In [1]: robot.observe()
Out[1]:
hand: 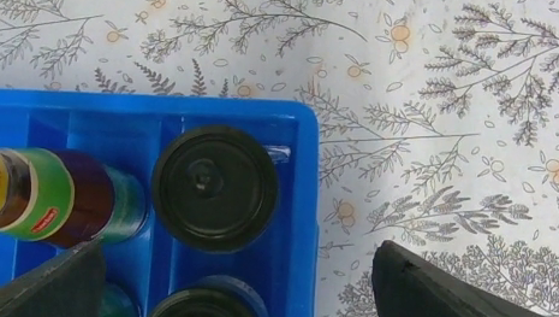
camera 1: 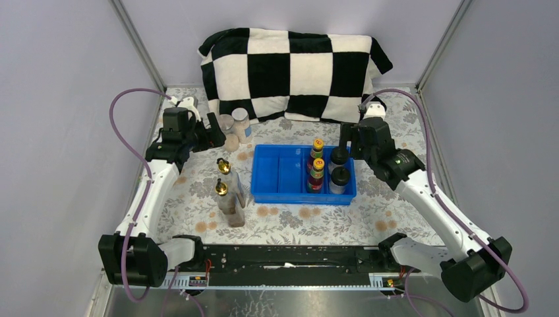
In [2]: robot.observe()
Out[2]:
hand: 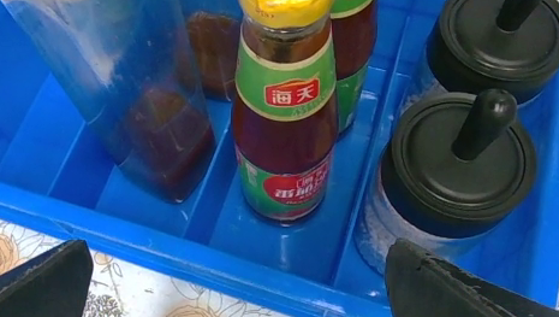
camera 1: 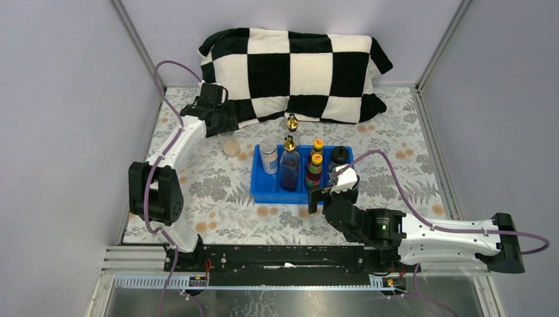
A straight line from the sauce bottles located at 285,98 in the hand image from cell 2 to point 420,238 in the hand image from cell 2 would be 93mm long.
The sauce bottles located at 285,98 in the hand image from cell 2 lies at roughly 206mm from the camera.
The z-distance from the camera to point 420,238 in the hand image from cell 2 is 242mm.
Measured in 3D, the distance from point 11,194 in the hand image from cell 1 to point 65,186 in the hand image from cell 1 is 37mm.
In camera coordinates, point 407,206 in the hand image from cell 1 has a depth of 359mm.
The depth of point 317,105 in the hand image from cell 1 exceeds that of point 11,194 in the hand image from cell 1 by 185mm.
